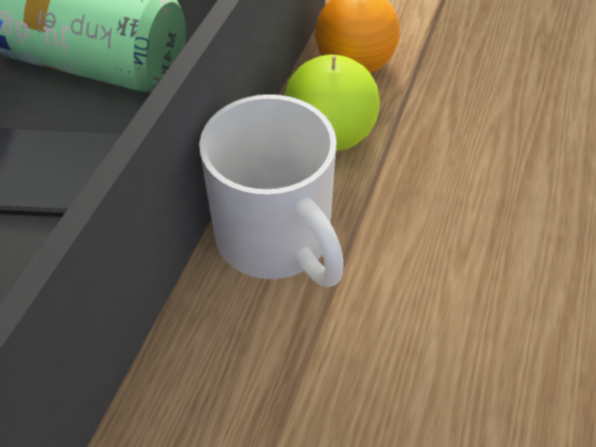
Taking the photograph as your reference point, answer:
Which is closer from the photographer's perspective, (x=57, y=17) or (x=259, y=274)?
(x=259, y=274)

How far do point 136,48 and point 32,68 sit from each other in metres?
0.121

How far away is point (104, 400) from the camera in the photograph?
1.128 feet

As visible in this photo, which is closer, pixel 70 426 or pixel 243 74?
pixel 70 426

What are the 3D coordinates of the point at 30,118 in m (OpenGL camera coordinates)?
(-0.196, 0.077, -0.478)

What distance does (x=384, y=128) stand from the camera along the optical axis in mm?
478

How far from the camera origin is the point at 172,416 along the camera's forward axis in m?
0.348

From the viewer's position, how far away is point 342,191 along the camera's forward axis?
442mm

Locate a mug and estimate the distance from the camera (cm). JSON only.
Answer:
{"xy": [273, 159], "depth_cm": 41.9}

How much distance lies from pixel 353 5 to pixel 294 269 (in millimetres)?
204

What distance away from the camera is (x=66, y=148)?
44.9 centimetres

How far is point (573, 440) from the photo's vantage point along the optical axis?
118.6 centimetres

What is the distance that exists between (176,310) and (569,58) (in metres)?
1.740

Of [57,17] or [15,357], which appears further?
[57,17]

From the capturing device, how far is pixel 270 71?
46.3 cm

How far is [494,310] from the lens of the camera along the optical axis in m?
1.346

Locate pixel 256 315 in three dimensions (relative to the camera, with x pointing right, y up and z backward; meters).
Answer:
(-0.024, -0.054, -0.385)

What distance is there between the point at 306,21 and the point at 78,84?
7.23 inches
